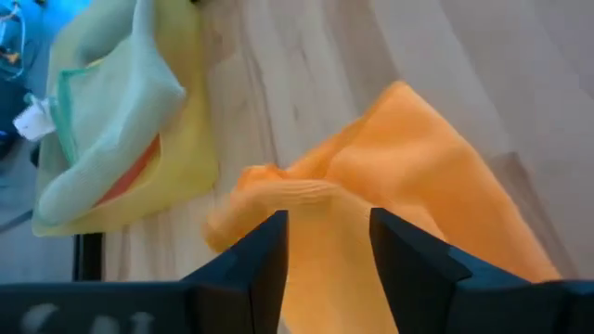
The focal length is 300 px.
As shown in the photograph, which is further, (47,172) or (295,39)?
(47,172)

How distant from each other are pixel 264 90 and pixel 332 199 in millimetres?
165

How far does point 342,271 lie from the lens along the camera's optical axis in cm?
17.0

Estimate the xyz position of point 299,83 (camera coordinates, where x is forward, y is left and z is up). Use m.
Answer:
(0.262, 0.000, 0.075)

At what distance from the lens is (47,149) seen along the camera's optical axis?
32.5 centimetres

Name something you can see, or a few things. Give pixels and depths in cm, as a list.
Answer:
- orange towel (408, 176): 17.6 cm
- tray (186, 173): 25.3 cm

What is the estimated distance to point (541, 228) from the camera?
0.16 meters

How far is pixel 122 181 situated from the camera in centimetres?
24.6

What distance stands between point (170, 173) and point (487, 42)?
9.69 inches

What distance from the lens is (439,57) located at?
20.9 cm

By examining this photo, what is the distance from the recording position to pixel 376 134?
198 mm

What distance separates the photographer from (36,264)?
2.04m

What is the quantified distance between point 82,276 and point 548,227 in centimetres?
41.1

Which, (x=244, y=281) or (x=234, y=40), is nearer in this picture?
(x=244, y=281)

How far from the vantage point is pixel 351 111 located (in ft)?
0.76

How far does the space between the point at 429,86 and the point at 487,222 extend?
3.85 inches

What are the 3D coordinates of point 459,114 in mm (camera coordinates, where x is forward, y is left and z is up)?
(194, -104, 36)

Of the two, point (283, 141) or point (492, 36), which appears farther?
point (283, 141)
